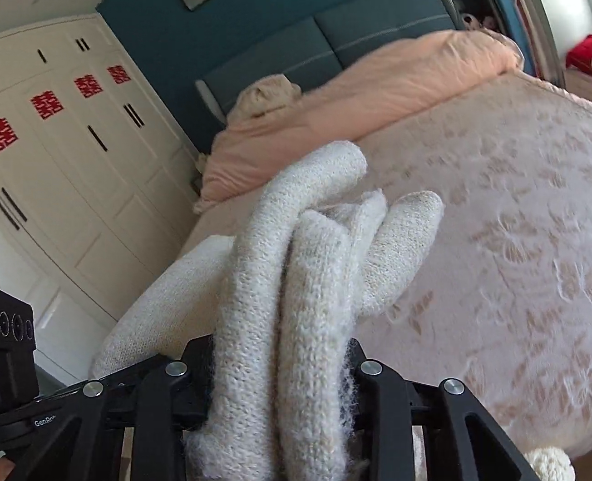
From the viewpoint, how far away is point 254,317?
0.075 m

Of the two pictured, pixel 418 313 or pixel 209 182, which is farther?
pixel 209 182

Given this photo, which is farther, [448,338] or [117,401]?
[448,338]

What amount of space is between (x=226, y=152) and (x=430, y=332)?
1151 millimetres

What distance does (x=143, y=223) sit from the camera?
1555mm

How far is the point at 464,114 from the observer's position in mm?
820

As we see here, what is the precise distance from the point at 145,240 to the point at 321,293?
172.8 centimetres

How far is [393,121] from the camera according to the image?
101.5 centimetres

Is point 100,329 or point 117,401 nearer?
point 117,401

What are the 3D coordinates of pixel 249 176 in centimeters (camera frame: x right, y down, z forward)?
(-19.4, -27.1, 114.4)

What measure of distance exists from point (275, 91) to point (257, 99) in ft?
0.375

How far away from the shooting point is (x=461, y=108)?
86.2cm

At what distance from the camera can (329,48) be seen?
1516mm

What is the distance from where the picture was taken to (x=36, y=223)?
0.882 meters

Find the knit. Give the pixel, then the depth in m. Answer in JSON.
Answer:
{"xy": [306, 285], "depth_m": 0.079}

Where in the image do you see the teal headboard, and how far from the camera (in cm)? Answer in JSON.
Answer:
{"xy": [314, 44], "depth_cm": 151.1}

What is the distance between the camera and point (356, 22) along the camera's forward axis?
4.540ft

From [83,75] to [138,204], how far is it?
106.2cm

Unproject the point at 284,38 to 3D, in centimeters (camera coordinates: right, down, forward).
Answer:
(-4.3, -134.8, 152.2)
